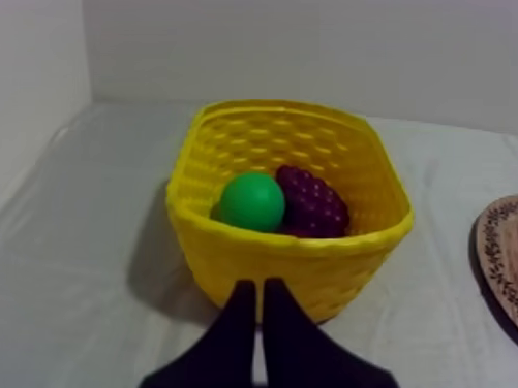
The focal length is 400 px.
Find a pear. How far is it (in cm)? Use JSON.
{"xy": [250, 199], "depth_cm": 35.6}
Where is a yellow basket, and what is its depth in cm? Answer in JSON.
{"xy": [316, 270], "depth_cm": 25.6}
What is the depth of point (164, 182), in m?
0.483
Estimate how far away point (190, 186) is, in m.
0.360
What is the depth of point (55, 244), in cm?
39.2
